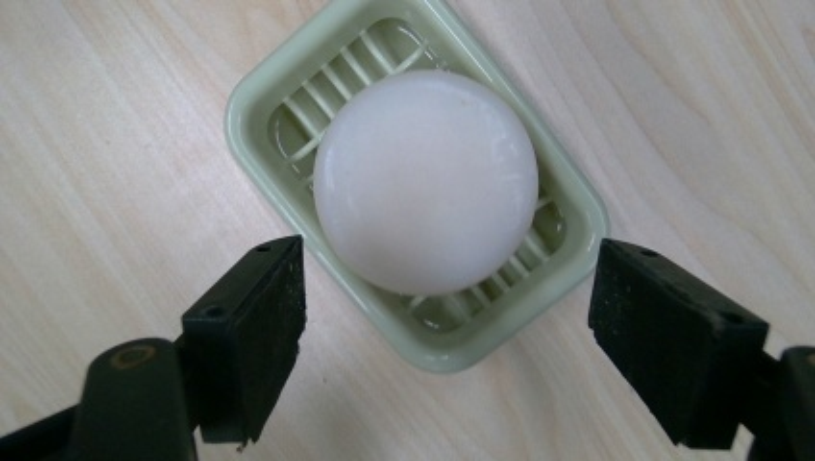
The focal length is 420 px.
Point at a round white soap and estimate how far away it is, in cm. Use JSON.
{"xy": [427, 181], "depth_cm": 11.4}
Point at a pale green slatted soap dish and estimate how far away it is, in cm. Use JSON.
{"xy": [250, 102], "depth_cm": 13.5}
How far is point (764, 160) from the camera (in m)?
0.162
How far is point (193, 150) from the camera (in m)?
0.169
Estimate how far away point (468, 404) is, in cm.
17.7
